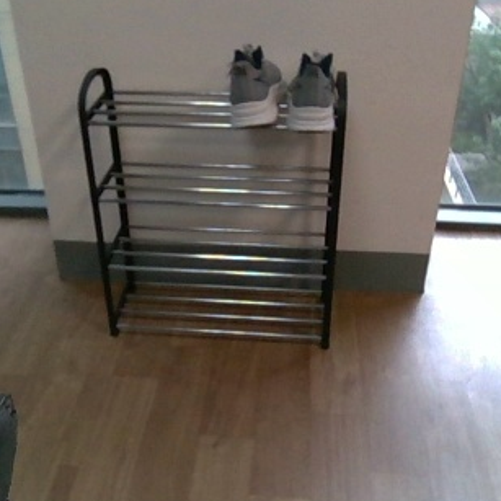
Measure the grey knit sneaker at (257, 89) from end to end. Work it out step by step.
Real size ~ 14.0 cm
Edge pixels: (257, 48), (257, 124)
Size in pixels = 124 - 48 = 76 px
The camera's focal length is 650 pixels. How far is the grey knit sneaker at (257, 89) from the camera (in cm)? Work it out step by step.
Depth = focal length * real size / size in pixels = 650 * 14.0 / 76 = 119.7 cm
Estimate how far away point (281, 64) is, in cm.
128.9
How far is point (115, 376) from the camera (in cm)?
124.8
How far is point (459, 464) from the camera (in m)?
1.070
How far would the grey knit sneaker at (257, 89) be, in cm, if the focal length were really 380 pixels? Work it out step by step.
Depth = focal length * real size / size in pixels = 380 * 14.0 / 76 = 70.0 cm
